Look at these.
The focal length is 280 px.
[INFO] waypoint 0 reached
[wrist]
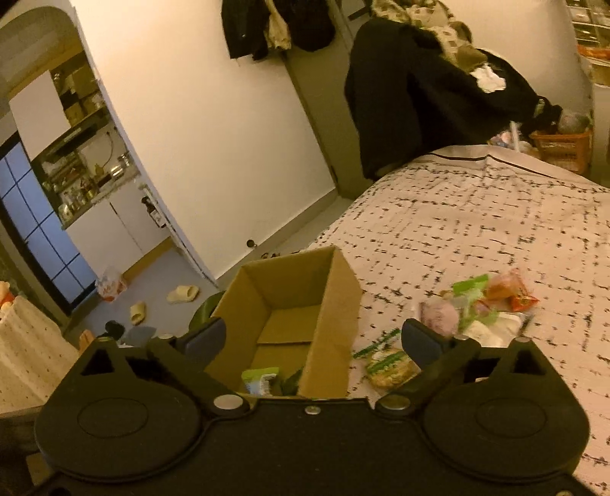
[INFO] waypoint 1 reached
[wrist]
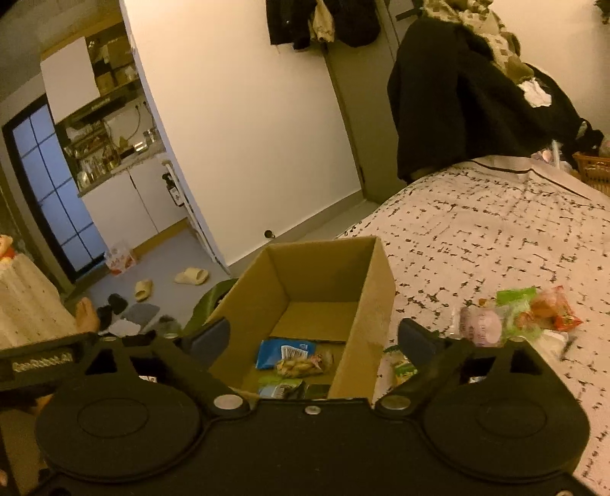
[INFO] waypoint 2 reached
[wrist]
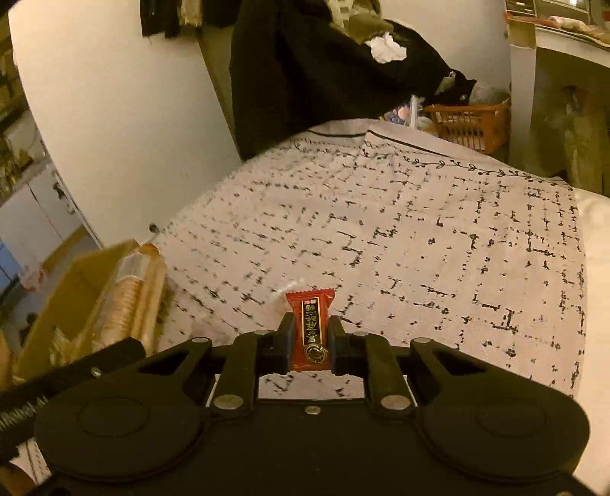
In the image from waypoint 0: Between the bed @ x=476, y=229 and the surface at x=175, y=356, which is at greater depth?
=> bed @ x=476, y=229
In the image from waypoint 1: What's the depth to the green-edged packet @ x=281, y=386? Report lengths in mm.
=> 264
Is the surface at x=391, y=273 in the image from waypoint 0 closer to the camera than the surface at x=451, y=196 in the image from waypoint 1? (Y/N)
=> Y
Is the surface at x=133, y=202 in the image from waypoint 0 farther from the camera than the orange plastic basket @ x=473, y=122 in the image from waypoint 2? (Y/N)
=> Y
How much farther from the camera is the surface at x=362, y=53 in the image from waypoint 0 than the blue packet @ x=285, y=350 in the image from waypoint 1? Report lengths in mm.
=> 242
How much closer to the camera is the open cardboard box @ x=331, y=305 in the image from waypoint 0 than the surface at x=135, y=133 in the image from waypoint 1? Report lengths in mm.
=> 1922
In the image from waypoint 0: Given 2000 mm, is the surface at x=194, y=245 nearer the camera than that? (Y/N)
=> Y
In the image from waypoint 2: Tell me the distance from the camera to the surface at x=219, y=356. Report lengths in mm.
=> 83
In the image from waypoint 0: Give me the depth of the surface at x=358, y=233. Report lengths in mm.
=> 507
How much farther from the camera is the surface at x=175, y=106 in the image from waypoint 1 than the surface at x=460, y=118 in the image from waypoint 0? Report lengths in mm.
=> 536
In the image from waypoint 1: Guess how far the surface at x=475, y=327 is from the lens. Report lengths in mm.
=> 220
